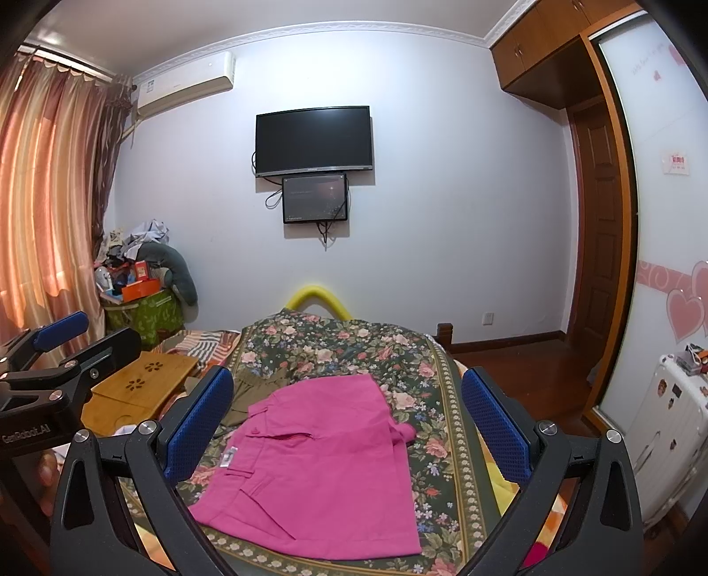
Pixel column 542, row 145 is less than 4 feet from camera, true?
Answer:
no
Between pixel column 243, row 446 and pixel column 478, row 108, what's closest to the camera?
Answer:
Pixel column 243, row 446, I think.
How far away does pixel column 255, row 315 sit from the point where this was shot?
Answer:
The depth is 6.0 feet.
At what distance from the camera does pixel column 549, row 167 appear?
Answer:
Depth: 5.1 feet.
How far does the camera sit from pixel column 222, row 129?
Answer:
Estimated at 4.9 feet.
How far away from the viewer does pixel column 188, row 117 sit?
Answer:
I'd say 4.8 feet.
